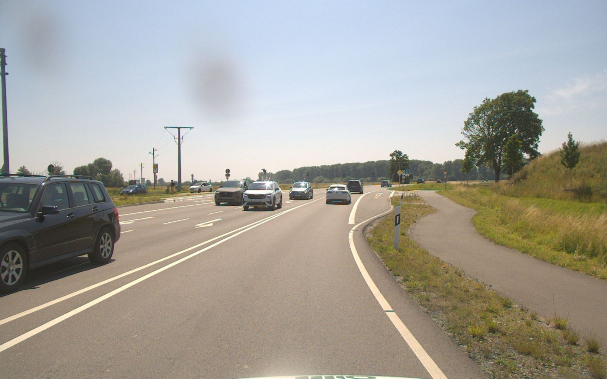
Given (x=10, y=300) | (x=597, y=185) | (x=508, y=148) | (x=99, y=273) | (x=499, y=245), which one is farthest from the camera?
(x=508, y=148)

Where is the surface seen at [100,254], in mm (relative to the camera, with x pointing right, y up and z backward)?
(-4112, -1280, -10066)

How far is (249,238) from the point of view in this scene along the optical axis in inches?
580

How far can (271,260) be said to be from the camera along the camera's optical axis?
1055cm

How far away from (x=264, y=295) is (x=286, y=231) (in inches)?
386

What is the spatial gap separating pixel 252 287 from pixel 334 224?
40.2ft

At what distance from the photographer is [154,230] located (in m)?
17.2

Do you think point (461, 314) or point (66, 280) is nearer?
point (461, 314)

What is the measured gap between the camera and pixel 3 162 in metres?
34.6

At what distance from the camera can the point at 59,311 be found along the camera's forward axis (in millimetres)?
6236

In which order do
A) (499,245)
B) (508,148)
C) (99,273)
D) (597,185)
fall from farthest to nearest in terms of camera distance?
(508,148) → (597,185) → (499,245) → (99,273)

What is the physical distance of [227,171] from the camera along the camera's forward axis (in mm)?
65634

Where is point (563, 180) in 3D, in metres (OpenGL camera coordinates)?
(25.56, 0.60, -51.19)

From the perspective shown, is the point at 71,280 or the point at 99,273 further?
the point at 99,273

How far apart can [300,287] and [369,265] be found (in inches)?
103

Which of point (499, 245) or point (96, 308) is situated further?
point (499, 245)

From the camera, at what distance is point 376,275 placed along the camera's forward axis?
8.93 meters

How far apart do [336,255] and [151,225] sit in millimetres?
10086

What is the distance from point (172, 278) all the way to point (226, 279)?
0.88 m

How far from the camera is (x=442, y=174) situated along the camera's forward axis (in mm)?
71802

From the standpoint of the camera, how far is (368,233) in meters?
17.2

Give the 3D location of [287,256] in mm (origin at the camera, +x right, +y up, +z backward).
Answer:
(-466, -1457, -11183)

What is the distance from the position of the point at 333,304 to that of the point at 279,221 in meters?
14.7
